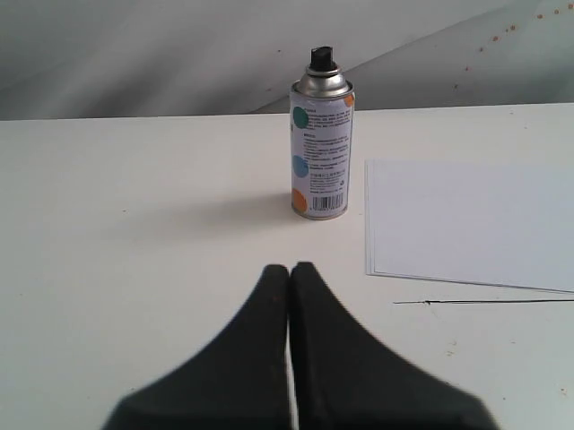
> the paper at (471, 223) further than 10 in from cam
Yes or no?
Yes.
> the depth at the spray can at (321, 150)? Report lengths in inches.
16.1 in.
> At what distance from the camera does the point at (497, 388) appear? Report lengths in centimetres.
29.5 cm.
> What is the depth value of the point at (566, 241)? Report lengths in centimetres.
41.7 cm.
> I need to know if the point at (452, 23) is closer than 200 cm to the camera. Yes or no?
Yes.
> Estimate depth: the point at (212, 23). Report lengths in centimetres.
70.8 cm.
